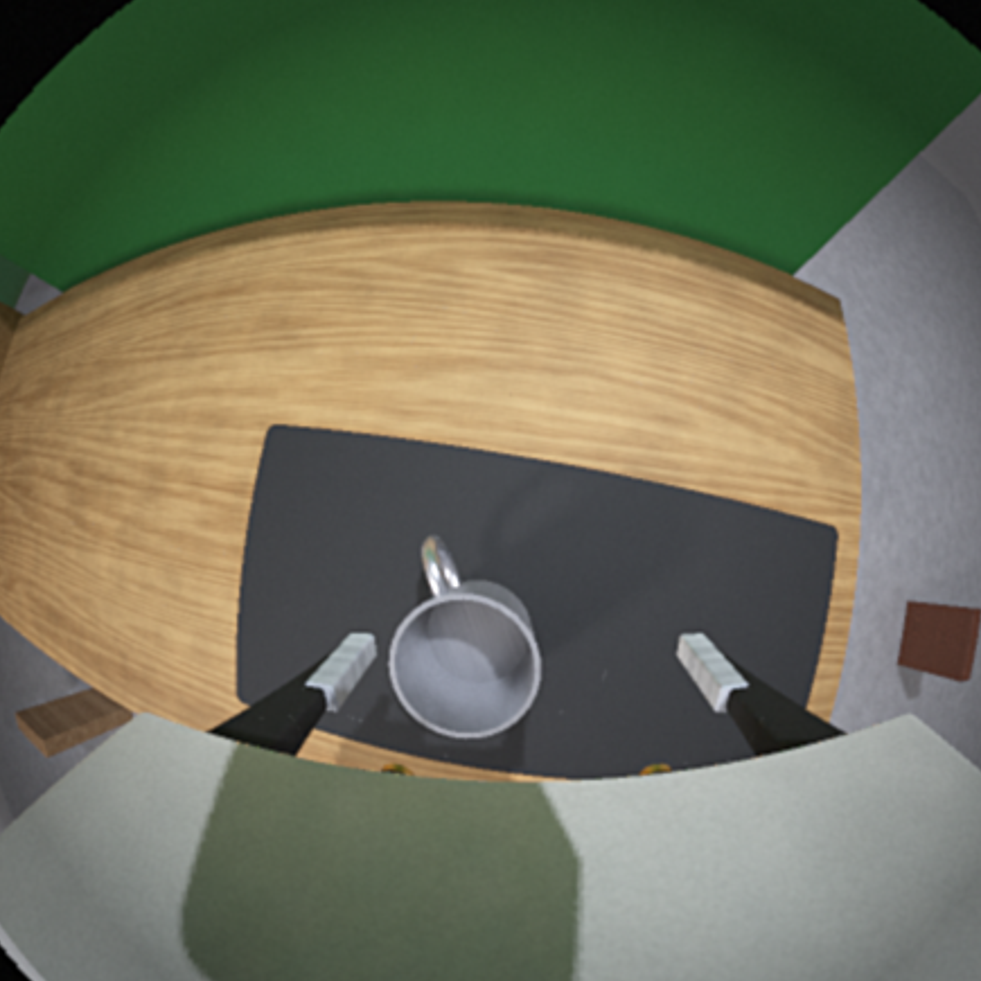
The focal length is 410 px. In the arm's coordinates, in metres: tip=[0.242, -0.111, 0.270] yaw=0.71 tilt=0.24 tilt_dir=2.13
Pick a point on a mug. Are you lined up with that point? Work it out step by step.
Mug: pixel (465, 652)
Where the gripper would land: (517, 588)
Error right in the image ≈ -0.039 m
Error up in the image ≈ -0.050 m
Image right, in the arm's axes = (cos(yaw), sin(yaw)) = (cos(0.71), sin(0.71)) = (0.758, 0.652)
Image up, in the arm's axes = (-sin(yaw), cos(yaw)) = (-0.652, 0.758)
Move = error right * image right + error up * image up = -0.039 * (0.758, 0.652) + (-0.050) * (-0.652, 0.758) = (0.003, -0.063) m
New position = tip + move = (0.242, -0.111) + (0.003, -0.063) = (0.245, -0.174) m
Length of the move = sqrt(0.003^2 + (-0.063)^2) = 0.063 m
Lined up (within 0.02 m)? 0.063 >= 0.02, so no
